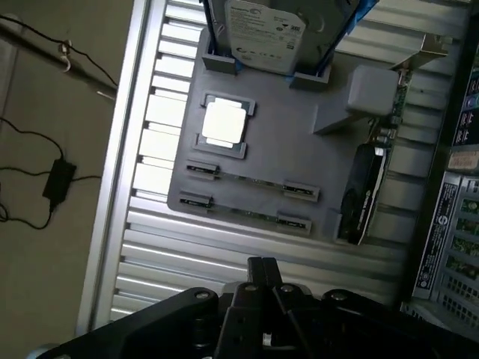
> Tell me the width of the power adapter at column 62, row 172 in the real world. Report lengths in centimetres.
about 9.5 centimetres
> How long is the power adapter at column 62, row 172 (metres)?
about 0.210 metres
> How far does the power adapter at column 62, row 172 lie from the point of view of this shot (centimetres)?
about 120.9 centimetres
